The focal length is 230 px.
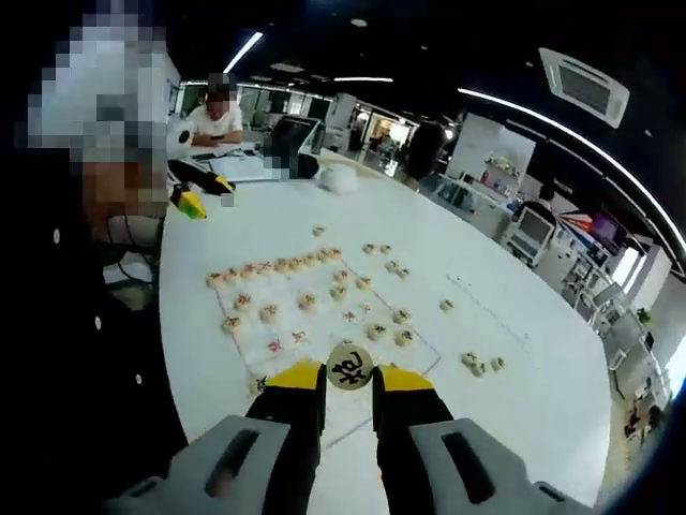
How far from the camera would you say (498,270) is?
0.636m

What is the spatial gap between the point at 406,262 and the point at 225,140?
1.463m

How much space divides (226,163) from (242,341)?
0.830 metres

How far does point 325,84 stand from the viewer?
4616 mm

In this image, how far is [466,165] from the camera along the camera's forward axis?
4138 mm

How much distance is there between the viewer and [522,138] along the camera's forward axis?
8.663ft

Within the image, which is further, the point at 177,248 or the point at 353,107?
the point at 353,107

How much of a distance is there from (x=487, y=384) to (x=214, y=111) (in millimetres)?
1854

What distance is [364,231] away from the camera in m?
0.586

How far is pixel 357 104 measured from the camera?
478.8 cm

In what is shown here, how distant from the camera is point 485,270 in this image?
0.601m

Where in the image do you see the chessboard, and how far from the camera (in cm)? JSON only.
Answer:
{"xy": [323, 317], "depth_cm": 31.8}

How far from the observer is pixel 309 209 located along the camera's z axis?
613mm

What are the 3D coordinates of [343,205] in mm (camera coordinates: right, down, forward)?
(-16, -169, 705)

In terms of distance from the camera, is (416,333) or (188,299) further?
(416,333)

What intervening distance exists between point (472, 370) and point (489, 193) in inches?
151.43

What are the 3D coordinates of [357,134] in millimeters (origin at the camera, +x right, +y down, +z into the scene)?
(224, -3172, 5171)

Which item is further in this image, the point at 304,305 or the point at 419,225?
the point at 419,225
